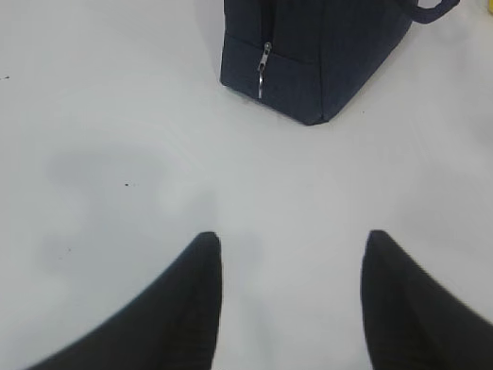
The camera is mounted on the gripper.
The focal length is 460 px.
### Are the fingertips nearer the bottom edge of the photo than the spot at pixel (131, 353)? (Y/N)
N.

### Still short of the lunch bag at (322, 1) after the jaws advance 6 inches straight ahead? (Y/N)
Y.

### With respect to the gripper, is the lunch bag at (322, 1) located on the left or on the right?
right

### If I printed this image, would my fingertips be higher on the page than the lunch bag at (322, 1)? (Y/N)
N.

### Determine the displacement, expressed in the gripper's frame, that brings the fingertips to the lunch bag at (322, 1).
Right by 1.0 inches / up by 1.8 inches / forward by 10.6 inches.

